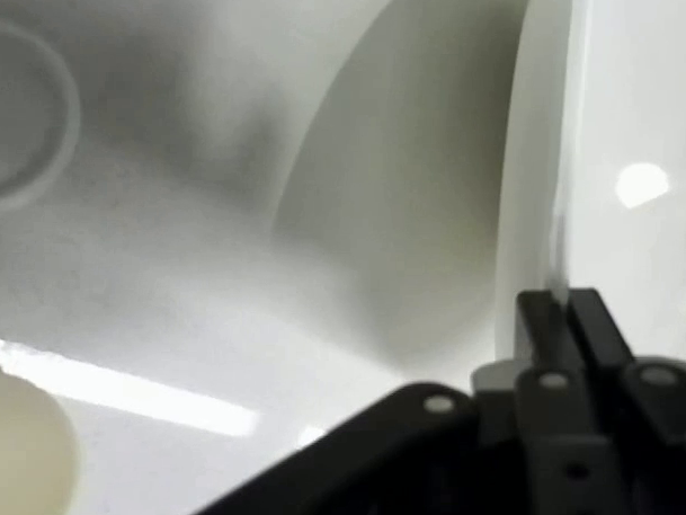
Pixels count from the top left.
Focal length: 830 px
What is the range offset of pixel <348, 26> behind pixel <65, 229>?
Around 4.0 cm
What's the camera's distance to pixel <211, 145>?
Around 16.7 cm
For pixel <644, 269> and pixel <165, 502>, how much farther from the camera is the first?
Around 21.7 cm
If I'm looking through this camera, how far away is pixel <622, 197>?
Around 34.9 cm
